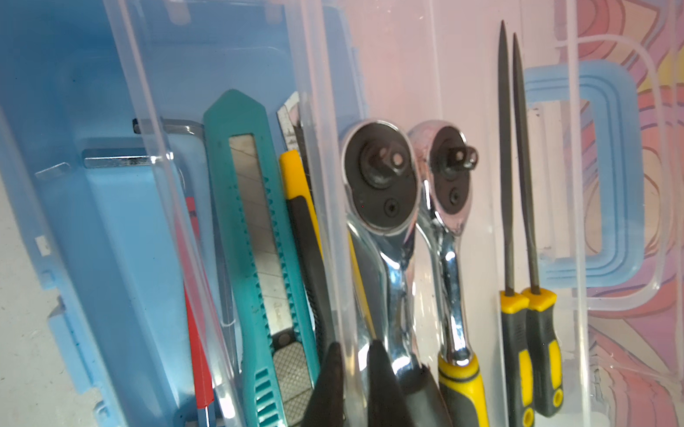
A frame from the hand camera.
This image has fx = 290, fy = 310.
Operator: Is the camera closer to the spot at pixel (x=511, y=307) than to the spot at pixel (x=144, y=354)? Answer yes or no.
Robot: Yes.
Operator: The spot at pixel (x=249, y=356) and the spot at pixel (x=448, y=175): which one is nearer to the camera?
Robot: The spot at pixel (x=448, y=175).
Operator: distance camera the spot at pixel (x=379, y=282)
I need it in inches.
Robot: 3.7 inches.
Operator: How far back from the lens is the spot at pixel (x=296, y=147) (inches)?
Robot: 5.3 inches.
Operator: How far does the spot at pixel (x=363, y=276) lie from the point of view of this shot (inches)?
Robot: 3.8 inches.
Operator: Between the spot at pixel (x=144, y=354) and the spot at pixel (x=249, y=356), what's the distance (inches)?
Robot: 3.9 inches.
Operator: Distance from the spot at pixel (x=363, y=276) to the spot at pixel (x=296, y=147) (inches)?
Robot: 2.7 inches.
